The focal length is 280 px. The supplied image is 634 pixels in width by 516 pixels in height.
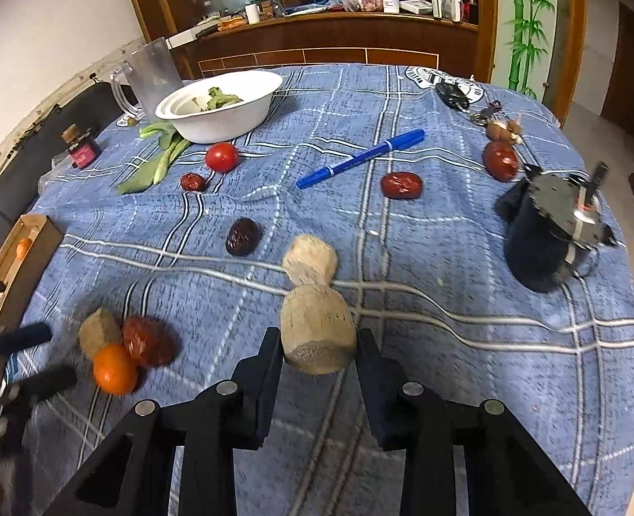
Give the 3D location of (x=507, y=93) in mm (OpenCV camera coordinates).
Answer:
(296, -257, 295)

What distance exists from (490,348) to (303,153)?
0.695 ft

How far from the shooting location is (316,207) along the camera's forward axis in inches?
7.68

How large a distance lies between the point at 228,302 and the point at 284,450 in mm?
94

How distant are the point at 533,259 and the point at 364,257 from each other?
0.343ft

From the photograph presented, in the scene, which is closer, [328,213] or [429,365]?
[429,365]

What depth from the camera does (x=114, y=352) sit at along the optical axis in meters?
0.127

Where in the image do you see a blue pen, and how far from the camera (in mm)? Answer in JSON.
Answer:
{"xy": [361, 158], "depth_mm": 224}

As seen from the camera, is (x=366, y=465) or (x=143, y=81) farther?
(x=143, y=81)

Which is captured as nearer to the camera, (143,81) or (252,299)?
(252,299)

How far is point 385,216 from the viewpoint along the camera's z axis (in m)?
0.187

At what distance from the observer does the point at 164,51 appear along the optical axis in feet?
0.918

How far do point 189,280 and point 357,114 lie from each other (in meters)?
0.243

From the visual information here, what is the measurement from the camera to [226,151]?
232 millimetres

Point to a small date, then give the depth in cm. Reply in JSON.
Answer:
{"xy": [193, 181], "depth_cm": 22.9}

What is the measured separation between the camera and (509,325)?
0.125m

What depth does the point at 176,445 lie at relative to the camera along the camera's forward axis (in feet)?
0.201

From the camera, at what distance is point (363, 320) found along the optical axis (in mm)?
145

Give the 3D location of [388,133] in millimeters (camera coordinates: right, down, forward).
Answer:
(71, -123, 248)
